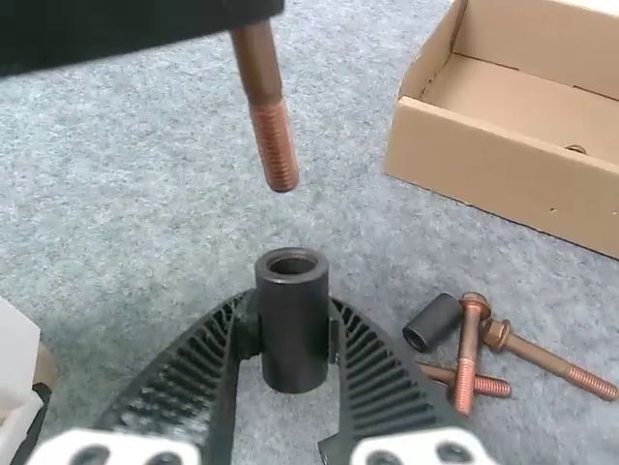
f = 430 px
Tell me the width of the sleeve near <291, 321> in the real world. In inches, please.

Probably around 0.7 inches.

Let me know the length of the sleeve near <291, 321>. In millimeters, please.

Somewhere around 42 millimeters.

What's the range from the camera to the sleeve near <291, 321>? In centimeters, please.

The depth is 11.4 centimeters.

